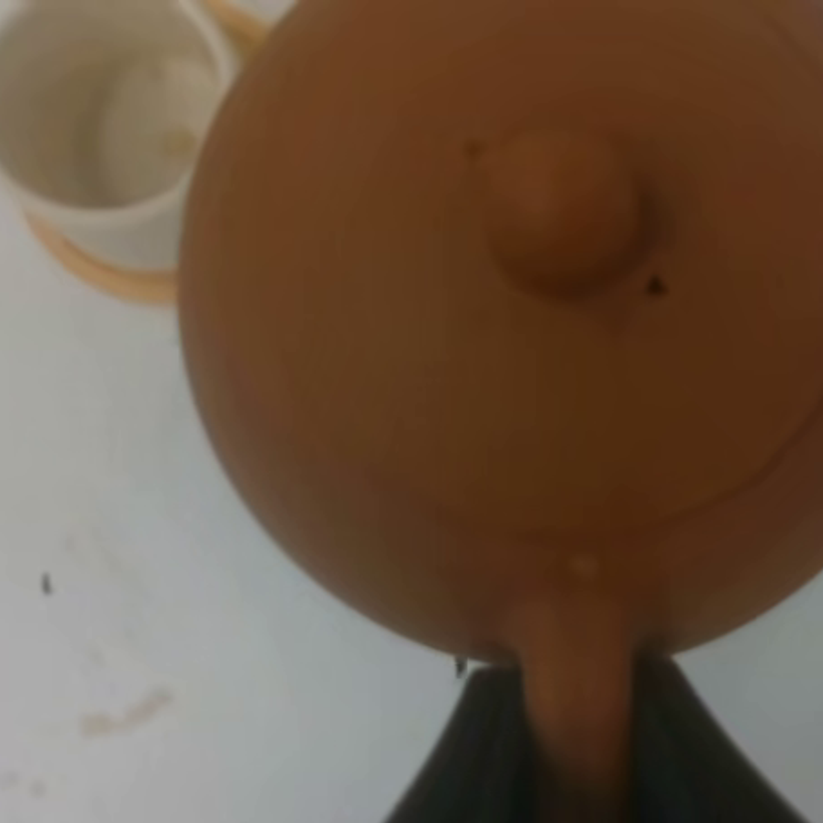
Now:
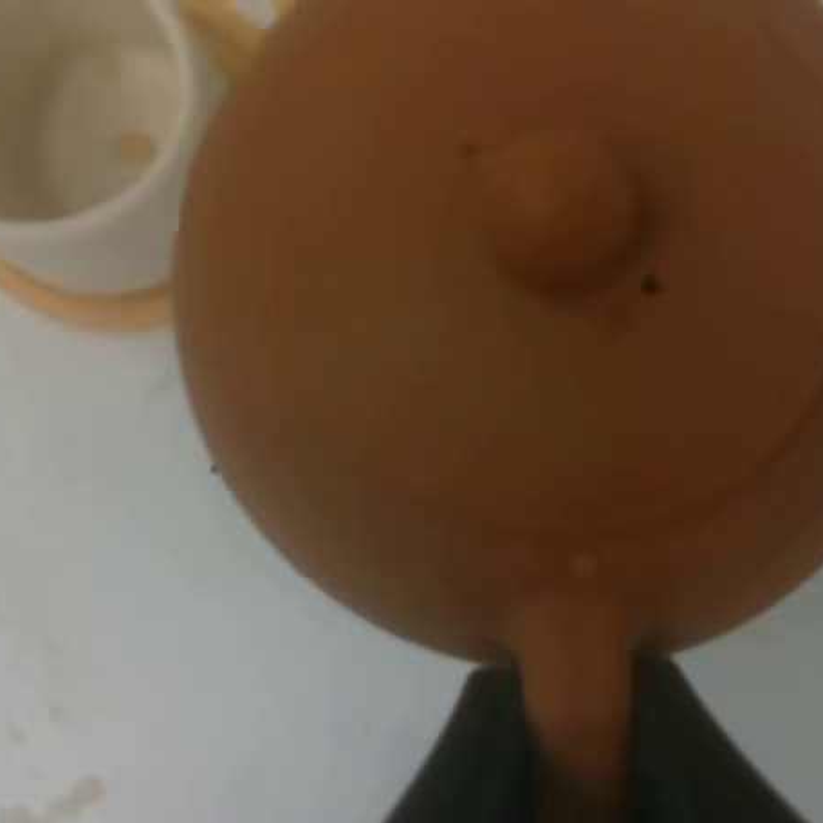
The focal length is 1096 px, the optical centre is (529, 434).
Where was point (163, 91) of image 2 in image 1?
[202, 94]
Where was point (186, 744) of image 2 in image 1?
[240, 658]
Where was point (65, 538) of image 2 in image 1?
[131, 485]
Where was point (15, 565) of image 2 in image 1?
[88, 510]
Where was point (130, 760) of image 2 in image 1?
[193, 673]
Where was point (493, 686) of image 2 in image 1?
on the gripper
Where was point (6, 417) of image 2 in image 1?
[75, 383]
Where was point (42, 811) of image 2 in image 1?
[118, 717]
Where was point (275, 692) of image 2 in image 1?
[315, 612]
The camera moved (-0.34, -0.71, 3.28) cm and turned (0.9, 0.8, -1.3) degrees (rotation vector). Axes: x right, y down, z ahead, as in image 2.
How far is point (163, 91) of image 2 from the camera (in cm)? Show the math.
In image 1: (202, 94)
Lens distortion: small
Corrected for the turn = (202, 94) rotated by (-0.9, -0.8, 1.3) degrees = (194, 104)
Parallax in x = 194 - 163 = 31 px
Pixels from centre = 194 - 529 = -335 px
Depth = (focal length * move right - pixels from centre * move ahead) / parallax = (1096 * (-0.34) - (-335) * 3.28) / 31 = (-372.64 - (-1098.8)) / 31 = 726.16 / 31 = 23.4 cm
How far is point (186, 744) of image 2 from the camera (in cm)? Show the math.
In image 1: (240, 658)
Lens distortion: small
Corrected for the turn = (240, 658) rotated by (-0.9, -0.8, 1.3) degrees = (217, 670)
Parallax in y = 670 - 744 = -74 px
Pixels from centre = 670 - 434 = 236 px
Depth = (focal length * move down - pixels from centre * move ahead) / parallax = (1096 * (-0.71) - 236 * 3.28) / (-74) = (-778.16 - 774.08) / (-74) = -1552.24 / (-74) = 21.0 cm
